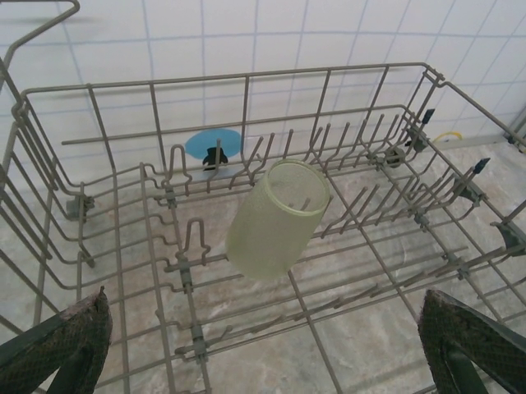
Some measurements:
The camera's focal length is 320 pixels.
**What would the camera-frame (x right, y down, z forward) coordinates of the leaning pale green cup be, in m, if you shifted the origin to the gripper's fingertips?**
(0.012, -0.018, 0.163)

